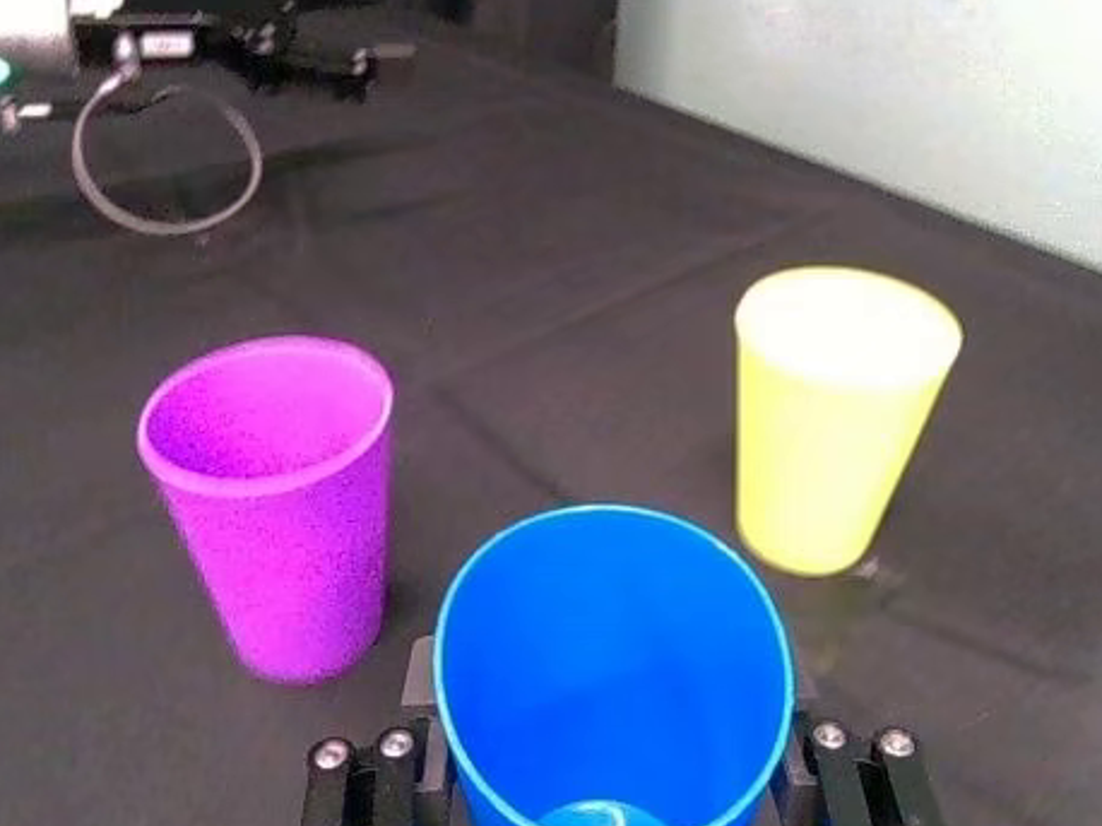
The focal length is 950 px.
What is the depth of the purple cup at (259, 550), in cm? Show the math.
Actual size ≈ 9.5 cm
Opposite edges: (256, 671), (267, 337)
Apparent size = √((267 - 256)² + (671 - 337)²) = 334 px
Distance = focal length × actual size / apparent size = 950 × 9.5 / 334 = 27.0 cm
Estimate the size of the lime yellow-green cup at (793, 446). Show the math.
Actual size ≈ 9.8 cm
Opposite edges: (748, 546), (873, 272)
Apparent size = √((873 - 748)² + (546 - 272)²) = 301 px
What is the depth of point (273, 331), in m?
0.429
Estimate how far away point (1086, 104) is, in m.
0.709
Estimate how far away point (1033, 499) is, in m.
0.340
